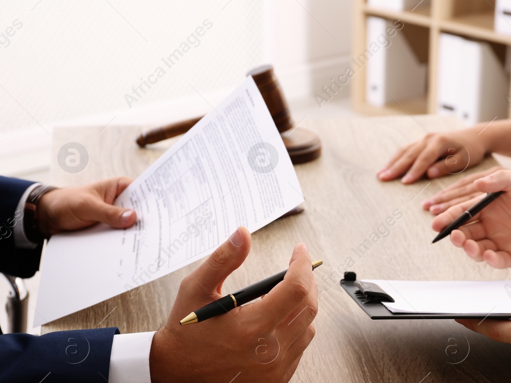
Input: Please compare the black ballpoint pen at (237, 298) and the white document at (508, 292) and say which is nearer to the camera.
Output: the black ballpoint pen
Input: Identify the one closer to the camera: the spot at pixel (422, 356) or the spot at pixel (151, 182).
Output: the spot at pixel (422, 356)
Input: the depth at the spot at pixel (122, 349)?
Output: 72.3 centimeters
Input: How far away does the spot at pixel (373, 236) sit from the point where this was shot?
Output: 95.2 centimeters
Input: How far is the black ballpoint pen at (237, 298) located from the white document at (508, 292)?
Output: 23.9 centimeters
